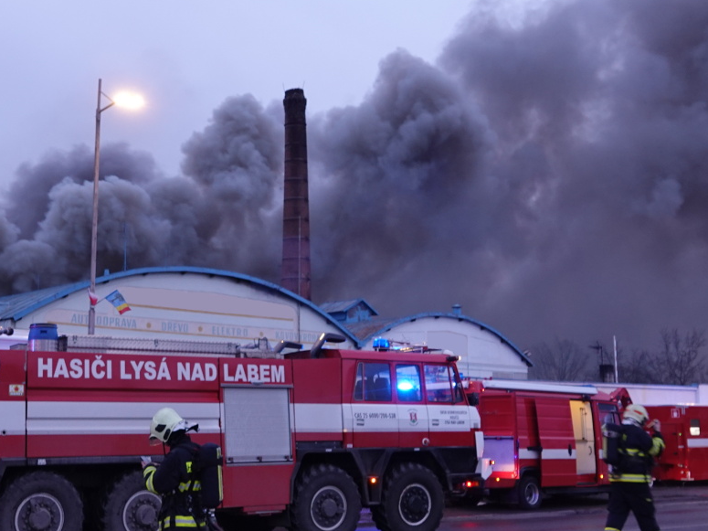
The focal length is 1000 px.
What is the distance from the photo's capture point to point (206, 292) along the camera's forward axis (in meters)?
33.4

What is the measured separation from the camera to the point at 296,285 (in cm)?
4350

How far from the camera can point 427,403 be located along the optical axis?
1440 cm

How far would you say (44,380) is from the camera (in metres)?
11.1

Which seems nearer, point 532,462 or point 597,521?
point 597,521

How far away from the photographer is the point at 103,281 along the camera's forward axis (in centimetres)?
3000

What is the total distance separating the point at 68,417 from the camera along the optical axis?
11.2m

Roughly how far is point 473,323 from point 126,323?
69.1 ft

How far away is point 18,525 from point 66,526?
55 centimetres

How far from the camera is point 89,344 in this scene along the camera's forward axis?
38.4 ft

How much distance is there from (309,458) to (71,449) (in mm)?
3329

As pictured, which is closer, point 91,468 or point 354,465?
point 91,468

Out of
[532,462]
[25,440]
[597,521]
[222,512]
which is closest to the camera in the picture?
[25,440]

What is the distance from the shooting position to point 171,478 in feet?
22.2

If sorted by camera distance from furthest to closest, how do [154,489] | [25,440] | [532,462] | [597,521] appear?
[532,462] → [597,521] → [25,440] → [154,489]

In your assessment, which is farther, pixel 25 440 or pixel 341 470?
pixel 341 470

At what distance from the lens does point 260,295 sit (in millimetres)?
35195

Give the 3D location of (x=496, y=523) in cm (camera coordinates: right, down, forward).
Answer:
(242, 444, 1770)

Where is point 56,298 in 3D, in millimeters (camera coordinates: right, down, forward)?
(-8820, 980, 28978)

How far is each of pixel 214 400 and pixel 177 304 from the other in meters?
20.4

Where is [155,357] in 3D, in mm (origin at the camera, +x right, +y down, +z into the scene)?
(-2416, 1127, 12038)

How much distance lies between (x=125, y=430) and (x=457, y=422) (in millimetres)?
5226

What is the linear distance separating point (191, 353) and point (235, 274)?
21.6m
